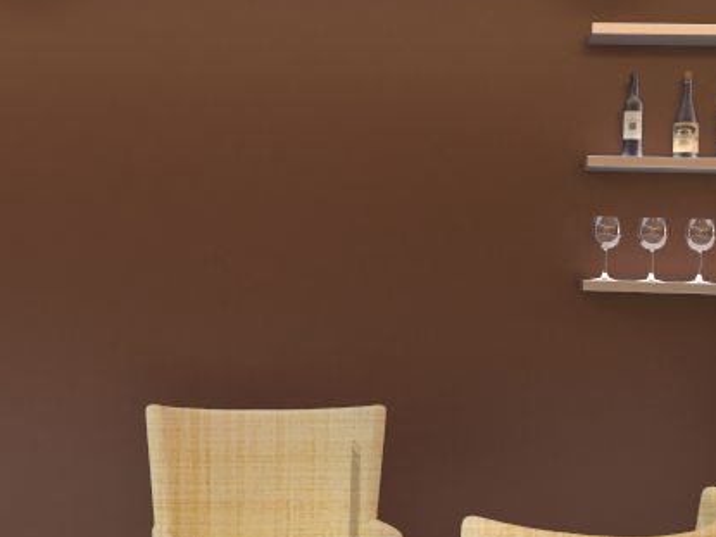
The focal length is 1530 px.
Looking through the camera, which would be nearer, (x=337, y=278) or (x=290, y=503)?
(x=290, y=503)

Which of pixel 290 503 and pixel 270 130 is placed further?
pixel 270 130

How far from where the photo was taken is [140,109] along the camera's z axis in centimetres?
538

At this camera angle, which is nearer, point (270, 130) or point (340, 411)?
point (340, 411)

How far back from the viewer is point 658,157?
5.19m

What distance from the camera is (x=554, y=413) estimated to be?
17.9 feet

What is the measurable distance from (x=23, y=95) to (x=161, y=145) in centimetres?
50

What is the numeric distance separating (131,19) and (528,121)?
4.71 feet

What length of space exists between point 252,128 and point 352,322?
77 centimetres

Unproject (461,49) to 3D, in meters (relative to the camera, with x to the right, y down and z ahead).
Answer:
(0.37, -0.78, 5.47)

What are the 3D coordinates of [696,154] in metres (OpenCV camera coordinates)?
(1.16, -0.39, 5.28)

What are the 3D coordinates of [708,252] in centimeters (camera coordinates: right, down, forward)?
(124, -5, 541)

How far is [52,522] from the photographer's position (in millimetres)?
5330

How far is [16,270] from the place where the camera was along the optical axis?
530 cm

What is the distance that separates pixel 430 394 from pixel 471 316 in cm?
32

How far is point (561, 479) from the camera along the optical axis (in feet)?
17.9

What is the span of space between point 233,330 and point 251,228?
366 mm

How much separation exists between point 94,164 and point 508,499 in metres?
1.89

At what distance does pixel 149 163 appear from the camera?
5.38 meters

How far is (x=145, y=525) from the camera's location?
539 cm

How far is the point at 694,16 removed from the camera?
541cm
